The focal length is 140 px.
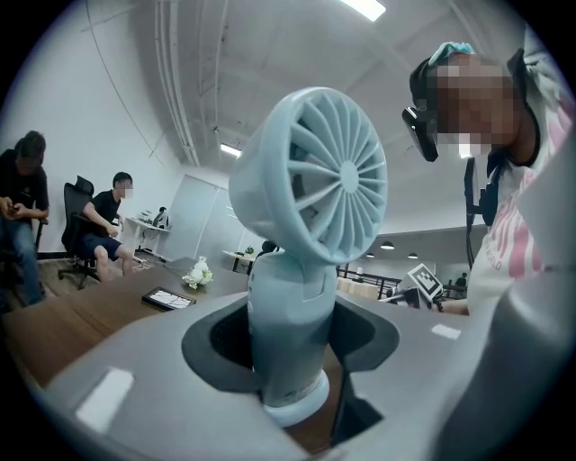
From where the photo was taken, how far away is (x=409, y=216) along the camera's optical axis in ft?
9.10

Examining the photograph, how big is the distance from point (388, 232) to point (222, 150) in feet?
17.14

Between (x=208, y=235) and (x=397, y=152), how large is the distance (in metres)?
5.09

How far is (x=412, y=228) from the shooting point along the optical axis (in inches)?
103.92

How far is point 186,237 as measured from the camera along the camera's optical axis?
3012 mm

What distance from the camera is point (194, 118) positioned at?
7.622 feet

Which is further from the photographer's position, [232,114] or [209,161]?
[209,161]

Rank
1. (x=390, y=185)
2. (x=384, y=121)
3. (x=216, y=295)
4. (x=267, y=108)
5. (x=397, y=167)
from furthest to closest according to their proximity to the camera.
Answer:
(x=390, y=185), (x=397, y=167), (x=267, y=108), (x=384, y=121), (x=216, y=295)

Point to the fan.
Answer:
(310, 180)

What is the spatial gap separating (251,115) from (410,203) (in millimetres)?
4418

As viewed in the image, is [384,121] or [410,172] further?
[410,172]

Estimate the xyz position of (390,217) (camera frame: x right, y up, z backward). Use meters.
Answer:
(2.768, 0.258, -3.278)

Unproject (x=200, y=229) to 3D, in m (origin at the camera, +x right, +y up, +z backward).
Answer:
(-2.347, -0.063, -3.179)

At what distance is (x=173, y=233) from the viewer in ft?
9.42

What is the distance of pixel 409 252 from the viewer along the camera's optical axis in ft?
15.07

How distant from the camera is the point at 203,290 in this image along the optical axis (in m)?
0.52

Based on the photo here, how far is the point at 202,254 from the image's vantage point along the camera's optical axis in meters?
3.13

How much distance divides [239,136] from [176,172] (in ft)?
6.37
